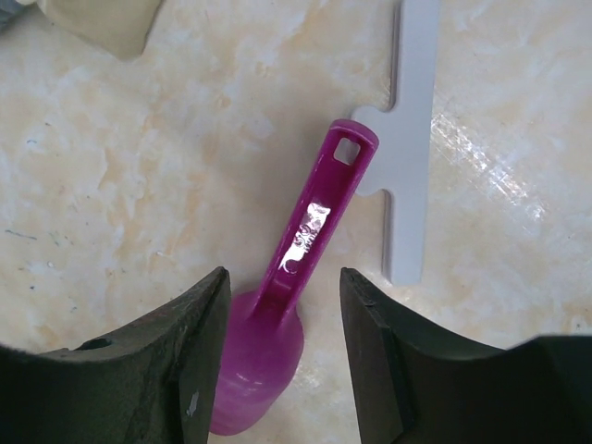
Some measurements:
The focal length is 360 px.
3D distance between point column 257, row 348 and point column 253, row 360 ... 0.006 metres
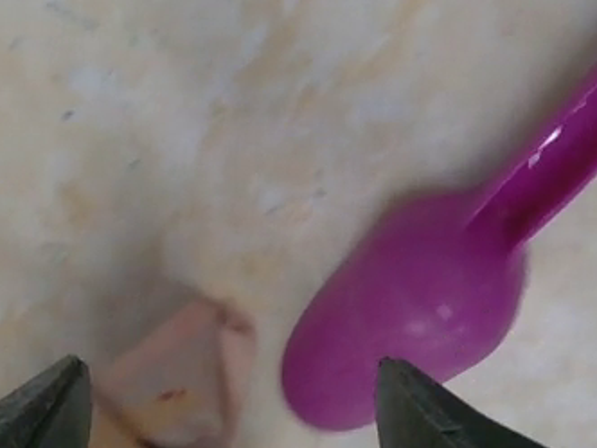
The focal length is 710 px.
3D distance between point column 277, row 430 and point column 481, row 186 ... 0.138 metres
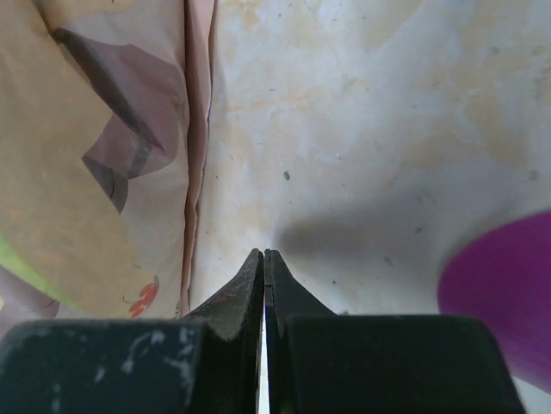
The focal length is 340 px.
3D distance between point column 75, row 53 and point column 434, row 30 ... 0.117 metres
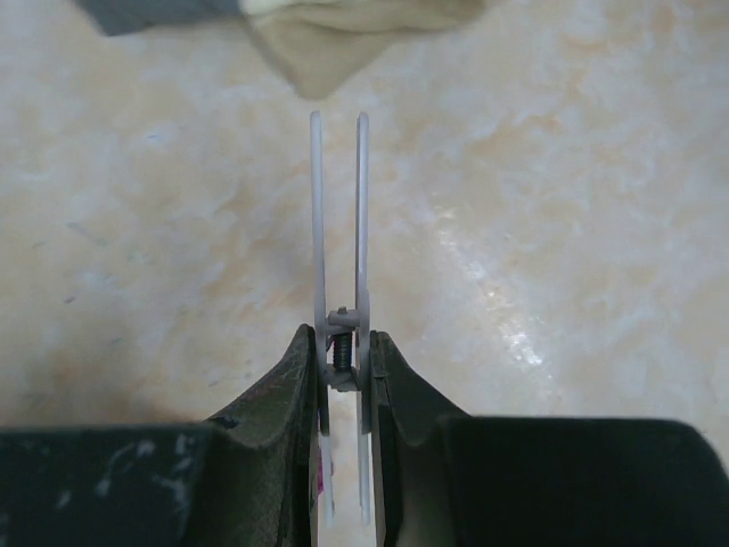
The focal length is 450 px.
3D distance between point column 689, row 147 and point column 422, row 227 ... 0.154 metres
